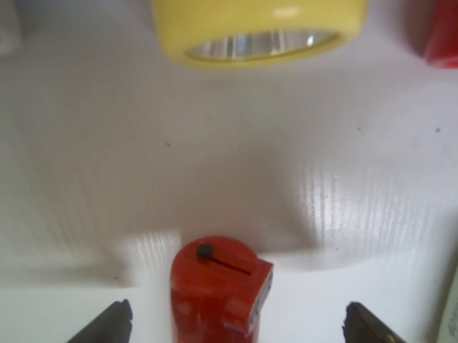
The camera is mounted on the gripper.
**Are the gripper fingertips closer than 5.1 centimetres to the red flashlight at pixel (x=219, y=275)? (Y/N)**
Y

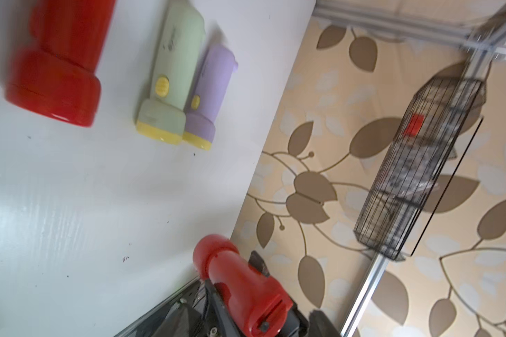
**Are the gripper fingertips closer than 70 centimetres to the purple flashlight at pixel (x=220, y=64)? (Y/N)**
Y

